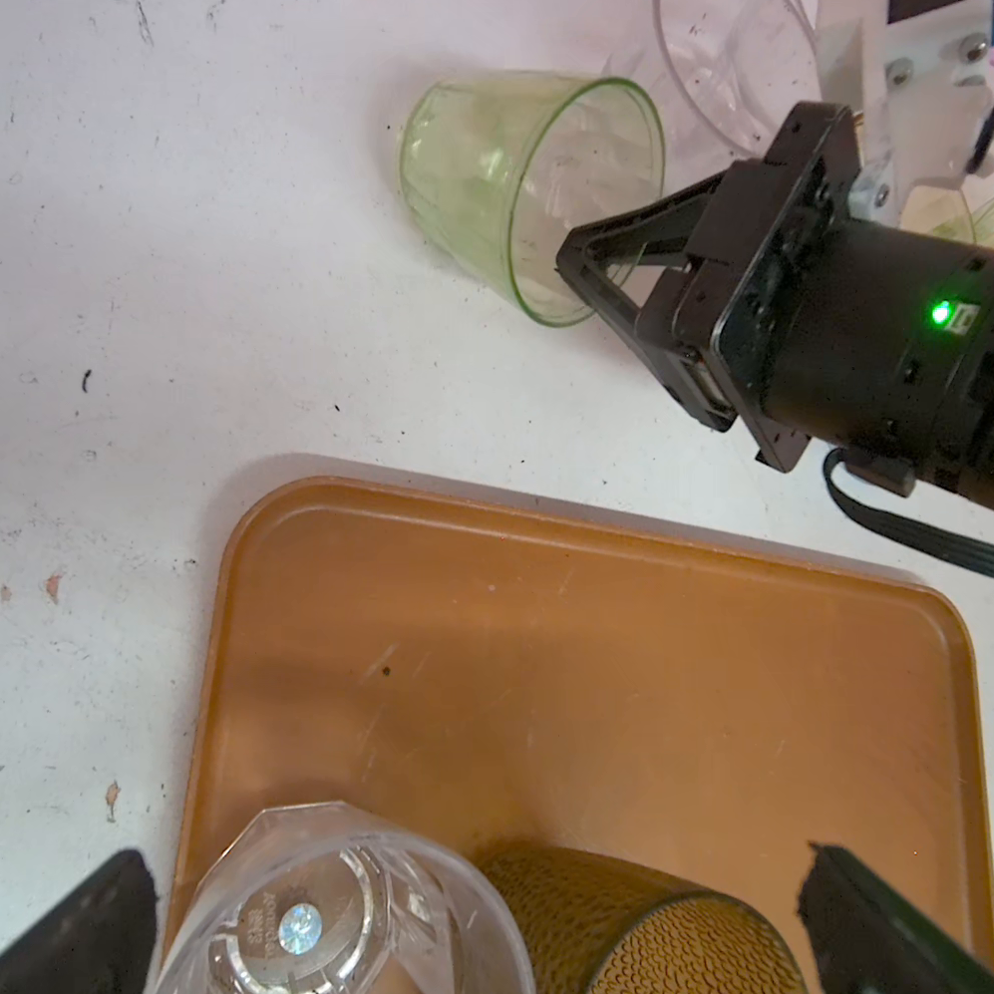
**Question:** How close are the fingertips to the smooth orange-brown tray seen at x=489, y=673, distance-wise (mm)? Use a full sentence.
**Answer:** The smooth orange-brown tray sits 162 mm from the gripper's fingertips.

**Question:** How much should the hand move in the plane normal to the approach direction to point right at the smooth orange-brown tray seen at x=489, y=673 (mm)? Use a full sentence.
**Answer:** The sideways and vertical offset from the gripper's axis to the smooth orange-brown tray seen at x=489, y=673 is 7 mm to the right and 79 mm down.

